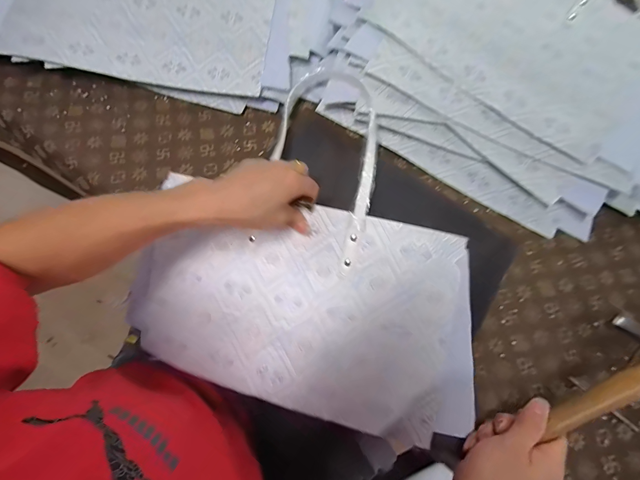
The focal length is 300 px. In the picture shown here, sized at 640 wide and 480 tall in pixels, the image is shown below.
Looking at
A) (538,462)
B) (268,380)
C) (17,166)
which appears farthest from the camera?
(17,166)

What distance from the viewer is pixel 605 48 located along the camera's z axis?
1.554 feet

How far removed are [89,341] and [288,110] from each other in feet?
3.639

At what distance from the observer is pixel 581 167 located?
45.6 cm

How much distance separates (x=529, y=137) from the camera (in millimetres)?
469

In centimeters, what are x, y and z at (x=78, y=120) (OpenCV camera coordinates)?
(-38.8, -19.1, 47.5)

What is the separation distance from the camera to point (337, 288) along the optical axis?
16.09 inches

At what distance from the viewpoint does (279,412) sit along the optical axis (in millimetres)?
546

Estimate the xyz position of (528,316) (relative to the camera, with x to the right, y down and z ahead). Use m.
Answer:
(0.296, 0.109, 0.444)

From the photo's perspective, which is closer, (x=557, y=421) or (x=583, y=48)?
(x=557, y=421)

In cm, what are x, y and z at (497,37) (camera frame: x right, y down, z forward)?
(27.8, -31.9, 48.4)

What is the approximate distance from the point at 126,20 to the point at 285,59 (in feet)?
0.864

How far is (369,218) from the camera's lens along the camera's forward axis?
395 mm

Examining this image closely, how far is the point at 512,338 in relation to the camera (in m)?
0.437

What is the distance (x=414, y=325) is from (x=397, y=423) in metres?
0.124

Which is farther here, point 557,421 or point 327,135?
point 327,135

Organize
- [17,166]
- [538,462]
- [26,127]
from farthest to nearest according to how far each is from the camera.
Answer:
1. [17,166]
2. [26,127]
3. [538,462]

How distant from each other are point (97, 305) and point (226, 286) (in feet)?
3.011

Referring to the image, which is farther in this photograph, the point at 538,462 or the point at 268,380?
the point at 268,380

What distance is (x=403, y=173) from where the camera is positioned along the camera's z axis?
0.495 meters

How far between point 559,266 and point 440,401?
0.915ft

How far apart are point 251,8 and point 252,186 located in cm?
36.6

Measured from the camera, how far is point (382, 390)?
392mm
